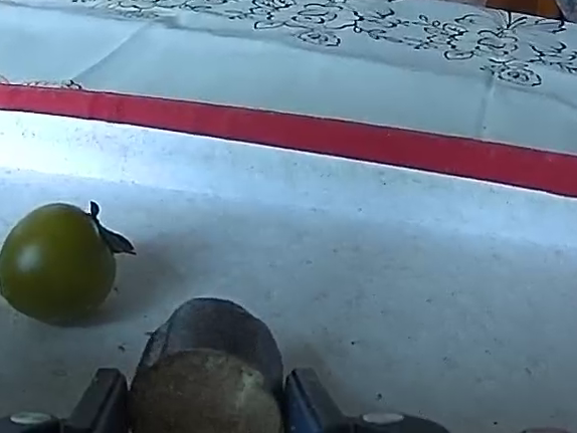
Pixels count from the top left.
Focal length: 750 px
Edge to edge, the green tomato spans 0.03 m.
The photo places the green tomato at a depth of 0.21 m.
